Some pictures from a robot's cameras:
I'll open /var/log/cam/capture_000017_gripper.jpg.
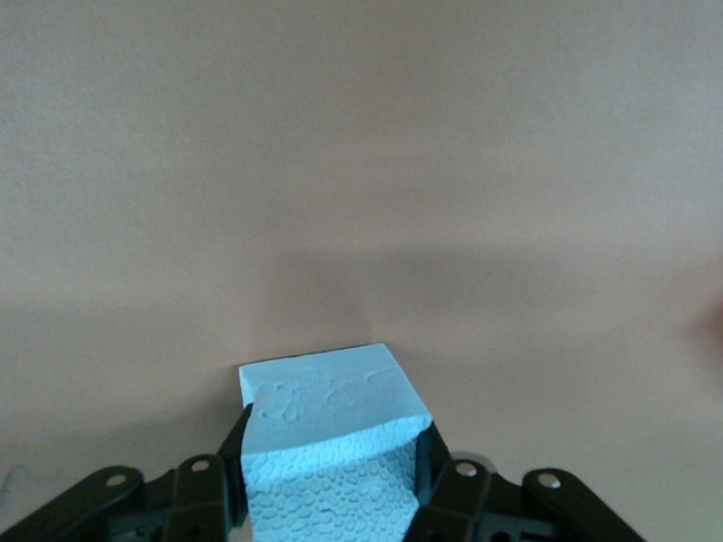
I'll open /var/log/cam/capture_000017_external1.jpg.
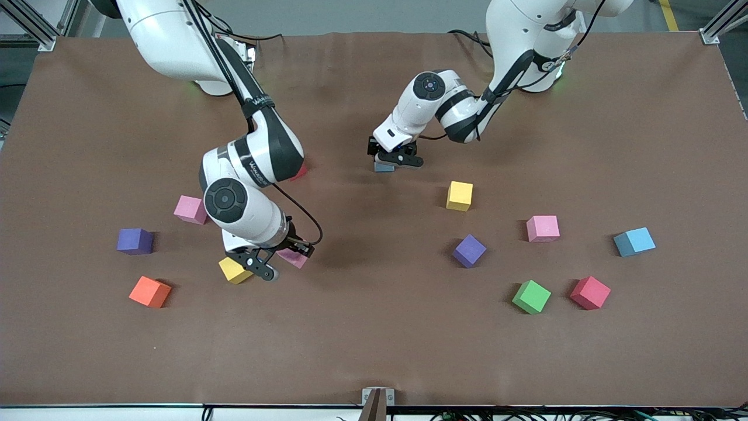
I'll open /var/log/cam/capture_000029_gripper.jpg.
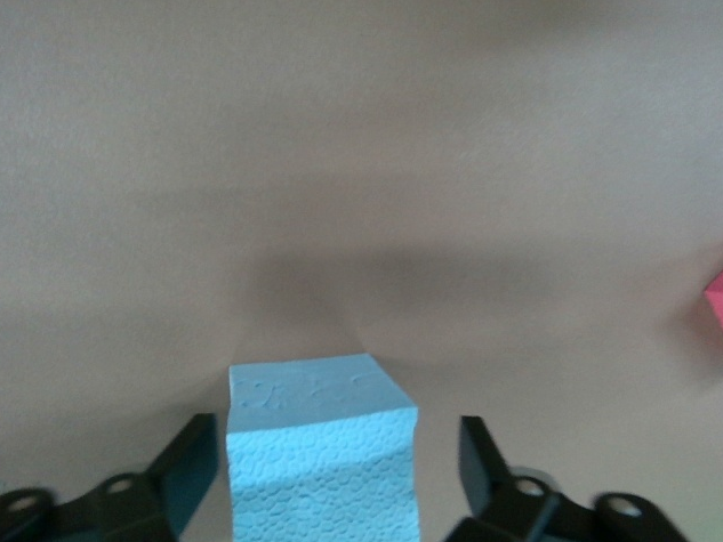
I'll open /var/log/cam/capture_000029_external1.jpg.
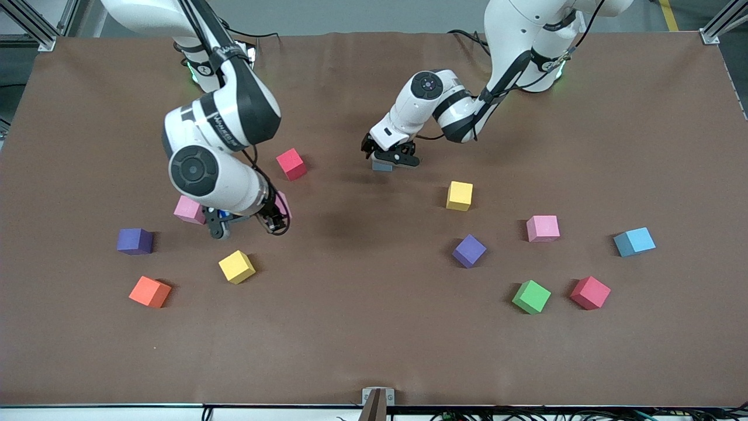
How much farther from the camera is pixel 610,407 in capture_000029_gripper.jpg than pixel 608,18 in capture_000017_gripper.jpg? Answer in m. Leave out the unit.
0.037
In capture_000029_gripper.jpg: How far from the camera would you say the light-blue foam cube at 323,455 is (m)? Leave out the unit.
0.128
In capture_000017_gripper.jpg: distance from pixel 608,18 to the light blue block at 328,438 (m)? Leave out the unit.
0.214
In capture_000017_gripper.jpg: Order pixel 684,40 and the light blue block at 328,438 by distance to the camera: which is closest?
light blue block at 328,438
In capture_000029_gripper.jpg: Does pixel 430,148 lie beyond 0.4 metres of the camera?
nope
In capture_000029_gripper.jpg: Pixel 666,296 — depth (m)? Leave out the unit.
0.236
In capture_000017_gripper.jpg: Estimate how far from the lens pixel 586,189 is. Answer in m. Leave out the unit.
0.206
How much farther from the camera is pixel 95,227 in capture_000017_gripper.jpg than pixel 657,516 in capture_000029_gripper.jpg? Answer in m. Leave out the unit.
0.063
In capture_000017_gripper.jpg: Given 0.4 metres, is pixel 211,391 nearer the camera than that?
yep
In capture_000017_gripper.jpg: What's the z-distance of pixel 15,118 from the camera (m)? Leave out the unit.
0.147
